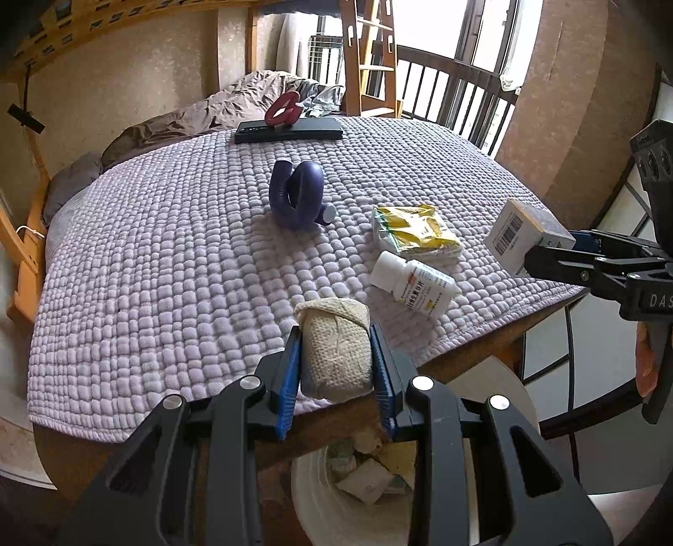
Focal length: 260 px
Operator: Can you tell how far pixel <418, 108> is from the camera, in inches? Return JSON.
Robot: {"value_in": 67.8}
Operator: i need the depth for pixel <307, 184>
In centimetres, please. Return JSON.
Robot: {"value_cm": 17.8}
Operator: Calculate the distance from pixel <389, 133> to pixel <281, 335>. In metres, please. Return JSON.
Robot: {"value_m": 0.366}
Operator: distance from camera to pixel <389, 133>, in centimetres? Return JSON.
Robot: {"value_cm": 37.0}
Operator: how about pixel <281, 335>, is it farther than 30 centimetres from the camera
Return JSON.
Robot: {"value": false}
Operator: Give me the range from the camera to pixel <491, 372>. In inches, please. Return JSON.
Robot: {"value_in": 9.3}
